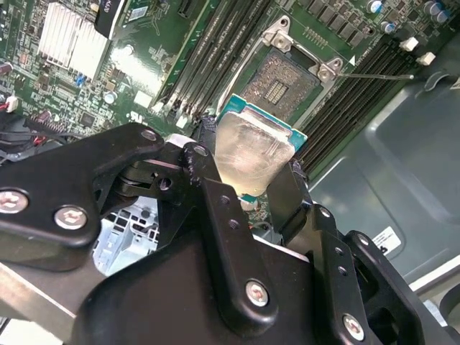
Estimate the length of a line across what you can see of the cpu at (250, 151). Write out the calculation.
Physical size ≈ 4.1 cm
Edge pixels: (216, 129), (280, 170)
Apparent size = √((280 - 216)² + (170 - 129)²) = 76 px
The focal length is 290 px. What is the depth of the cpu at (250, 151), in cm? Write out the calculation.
Distance from the camera = focal length × physical size / apparent size = 290 × 4.1 / 76 = 15.6 cm
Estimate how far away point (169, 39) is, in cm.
22.4
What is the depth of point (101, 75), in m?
0.24
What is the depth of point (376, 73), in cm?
23.7
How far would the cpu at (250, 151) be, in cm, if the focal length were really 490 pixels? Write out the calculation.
Distance from the camera = focal length × physical size / apparent size = 490 × 4.1 / 76 = 26.4 cm
